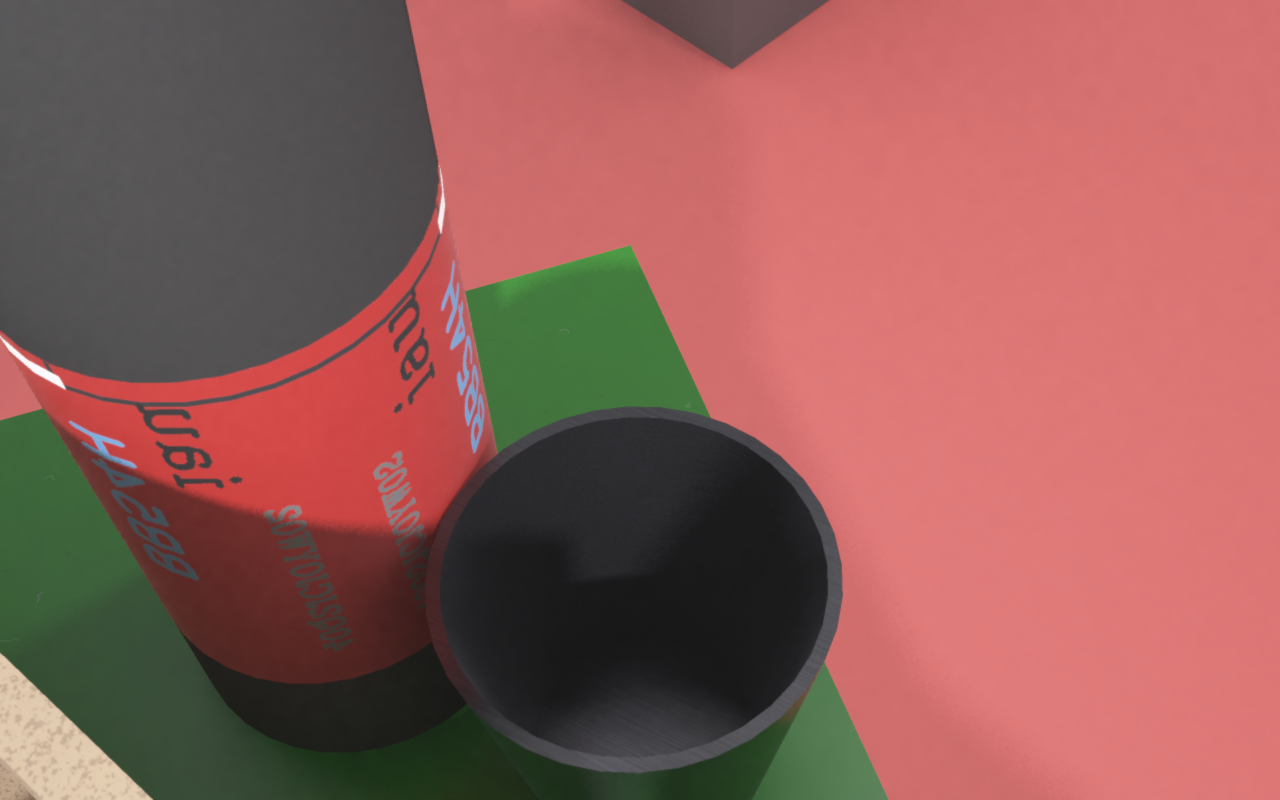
From where this photo was taken, how far away is the surface at [623, 760]? (Unit: m) Reply in plain English. -> Roughly 0.278 m from the viewpoint.
closer one? the surface at [574, 288] / the cup near [635, 604]
Reply in plain English. -> The cup near [635, 604], it seems.
Say the depth of the surface at [554, 237]. (Unit: m) Reply in plain English. -> Depth: 1.607 m.
Work out how far the surface at [172, 454] is from the camera's viewpoint. (Unit: m) Reply in plain English. -> It's 0.265 m away.
How far is the cup near [635, 604] located from the surface at [190, 564]? (Unit: m) Reply in plain English. -> It comes to 0.119 m.
Distance from camera: which is greater, the surface at [186, 660] or the surface at [190, 564]? Reply in plain English. -> The surface at [186, 660] is deeper.
